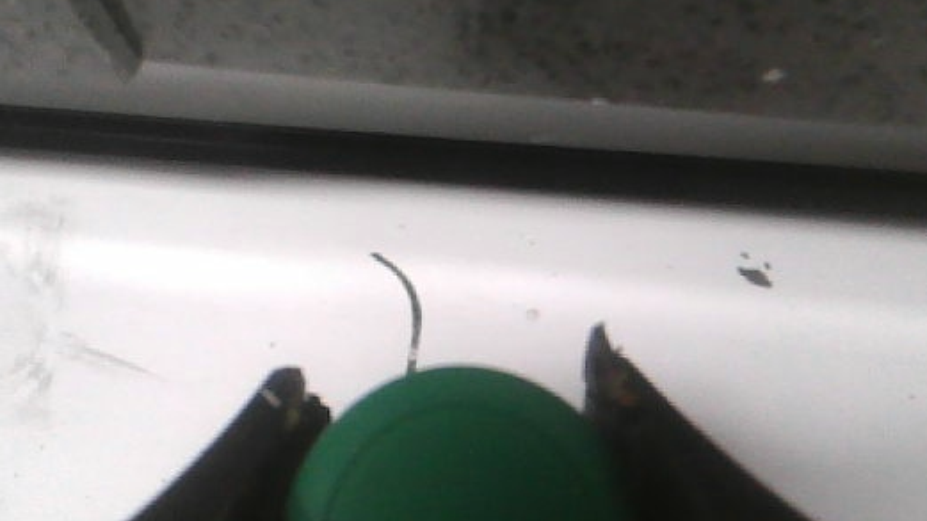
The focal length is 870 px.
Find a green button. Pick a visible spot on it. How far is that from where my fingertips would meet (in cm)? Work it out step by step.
Where the fingertips would meet: at (458, 431), depth ≈ 11.7 cm
Green button: at (454, 509), depth ≈ 8.9 cm
Ahead = object depth - fingertip depth = 8.9 - 11.7 = -2.8 cm
Right of the fingertips ≈ -0.1 cm
Down from the fingertips ≈ 0.0 cm
Total distance = sqrt(ahead^2 + right^2 + down^2) = sqrt((-2.8)^2 + (-0.1)^2 + 0.0^2) = 2.8 cm
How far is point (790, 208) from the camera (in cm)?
18.6
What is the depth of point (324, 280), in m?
0.18
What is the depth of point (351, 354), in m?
0.17
